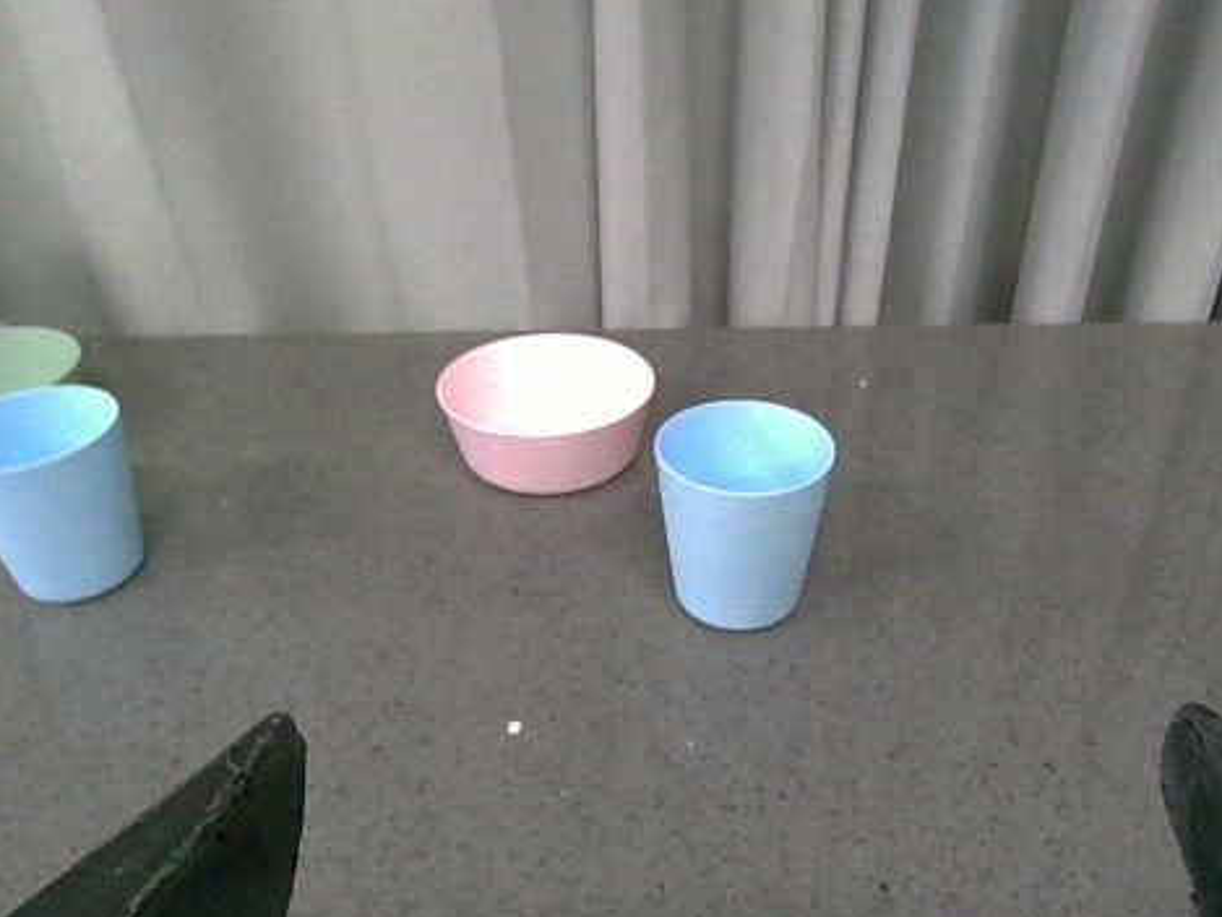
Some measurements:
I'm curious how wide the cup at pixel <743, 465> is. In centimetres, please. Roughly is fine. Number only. 6
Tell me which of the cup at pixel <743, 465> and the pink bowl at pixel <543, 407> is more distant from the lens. pink bowl
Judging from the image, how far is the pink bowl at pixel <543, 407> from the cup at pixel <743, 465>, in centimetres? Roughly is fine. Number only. 19
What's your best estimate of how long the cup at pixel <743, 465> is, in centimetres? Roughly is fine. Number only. 10
